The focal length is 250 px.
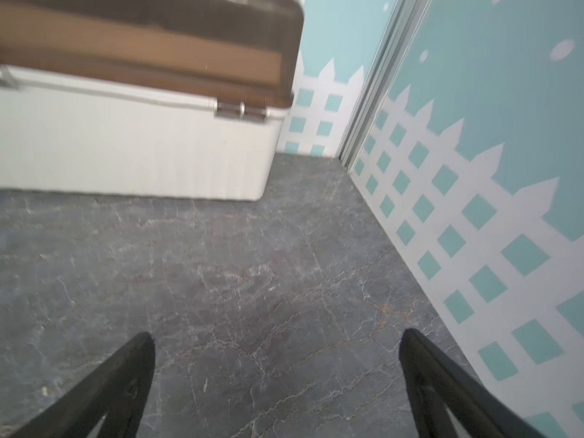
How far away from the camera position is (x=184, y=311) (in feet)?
0.723

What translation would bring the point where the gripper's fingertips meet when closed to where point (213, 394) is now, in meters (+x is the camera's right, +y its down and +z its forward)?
(-0.054, 0.076, 0.090)

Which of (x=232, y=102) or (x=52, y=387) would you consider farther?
(x=232, y=102)

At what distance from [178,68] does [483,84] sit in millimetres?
349

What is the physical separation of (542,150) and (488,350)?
20.5cm

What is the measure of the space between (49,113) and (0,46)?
5.0cm

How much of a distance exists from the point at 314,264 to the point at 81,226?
265 mm

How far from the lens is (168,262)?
250 millimetres

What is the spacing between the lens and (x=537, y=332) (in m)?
0.259

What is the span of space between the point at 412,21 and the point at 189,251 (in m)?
0.461

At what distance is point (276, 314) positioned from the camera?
0.806 ft

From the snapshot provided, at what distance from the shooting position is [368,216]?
403mm

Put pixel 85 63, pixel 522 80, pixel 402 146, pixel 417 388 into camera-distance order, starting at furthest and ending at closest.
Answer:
pixel 402 146 → pixel 522 80 → pixel 85 63 → pixel 417 388

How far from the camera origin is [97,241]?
0.793 ft

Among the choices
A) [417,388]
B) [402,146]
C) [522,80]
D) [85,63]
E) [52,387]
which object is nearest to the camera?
[417,388]

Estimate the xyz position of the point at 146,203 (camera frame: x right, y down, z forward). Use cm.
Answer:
(-18.5, -1.9, 29.5)

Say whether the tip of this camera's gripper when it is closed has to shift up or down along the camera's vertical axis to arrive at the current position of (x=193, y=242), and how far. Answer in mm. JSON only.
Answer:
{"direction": "up", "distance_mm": 24}

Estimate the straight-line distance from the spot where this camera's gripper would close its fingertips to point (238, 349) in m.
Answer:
0.137

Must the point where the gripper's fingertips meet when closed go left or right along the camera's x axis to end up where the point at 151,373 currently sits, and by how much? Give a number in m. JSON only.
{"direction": "left", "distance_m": 0.044}

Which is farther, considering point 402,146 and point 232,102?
point 402,146

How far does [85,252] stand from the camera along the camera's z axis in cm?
23.0

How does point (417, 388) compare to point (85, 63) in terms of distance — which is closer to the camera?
point (417, 388)

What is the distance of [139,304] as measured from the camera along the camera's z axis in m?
0.213

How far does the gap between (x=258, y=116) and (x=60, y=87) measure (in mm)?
173

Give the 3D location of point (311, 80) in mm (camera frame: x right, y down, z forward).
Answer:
(33, -232, 436)

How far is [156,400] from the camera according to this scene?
17.3cm

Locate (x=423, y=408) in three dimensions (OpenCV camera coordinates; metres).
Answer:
(0.041, 0.055, 0.082)
